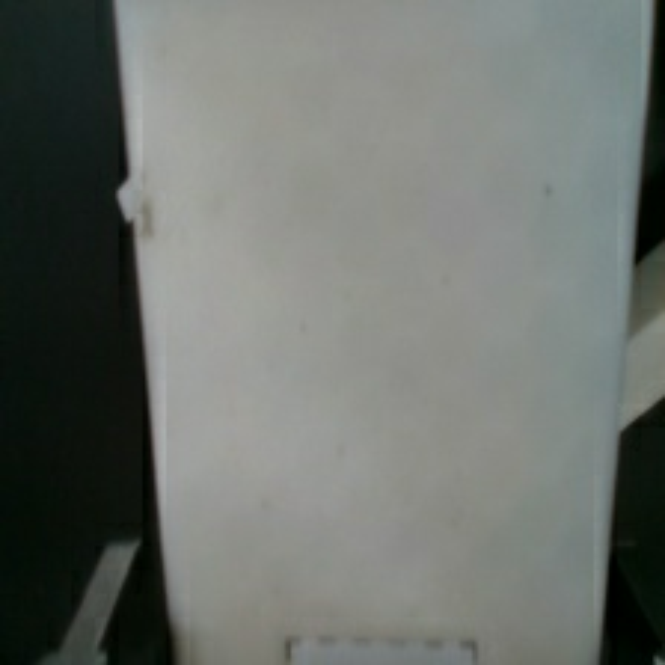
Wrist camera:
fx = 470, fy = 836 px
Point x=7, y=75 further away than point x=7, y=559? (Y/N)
N
